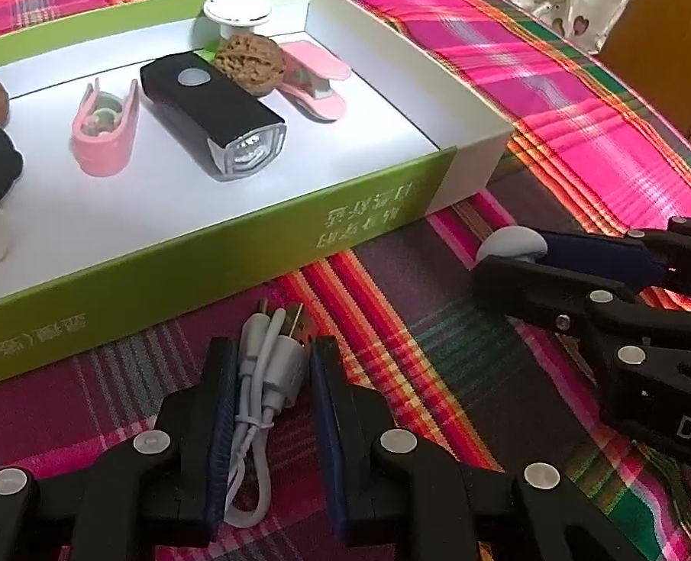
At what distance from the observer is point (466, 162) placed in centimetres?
16.0

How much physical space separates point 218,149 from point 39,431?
0.106 meters

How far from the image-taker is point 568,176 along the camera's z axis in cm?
22.0

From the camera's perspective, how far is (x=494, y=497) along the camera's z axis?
7.2 cm

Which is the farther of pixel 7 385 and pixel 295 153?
pixel 295 153

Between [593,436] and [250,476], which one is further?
[593,436]

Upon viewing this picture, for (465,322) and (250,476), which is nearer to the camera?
(250,476)

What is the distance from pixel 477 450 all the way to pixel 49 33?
9.17 inches

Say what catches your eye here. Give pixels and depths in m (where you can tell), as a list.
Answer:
- coiled white cable (269, 385)
- black bike light (215, 117): 0.153 m
- green-and-white box (150, 270): 0.106 m

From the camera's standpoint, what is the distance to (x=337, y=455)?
80 mm

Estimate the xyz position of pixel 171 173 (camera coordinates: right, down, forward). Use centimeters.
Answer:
(-6.4, -3.9, 16.2)

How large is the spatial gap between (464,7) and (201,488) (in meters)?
0.392

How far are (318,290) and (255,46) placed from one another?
0.110 m

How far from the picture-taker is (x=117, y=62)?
18.9cm

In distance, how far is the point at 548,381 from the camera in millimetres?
149

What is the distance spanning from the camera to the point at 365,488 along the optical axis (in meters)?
0.073

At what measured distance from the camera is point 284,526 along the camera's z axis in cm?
10.7

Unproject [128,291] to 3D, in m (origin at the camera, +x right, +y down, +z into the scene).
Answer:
(-0.053, 0.003, 0.107)
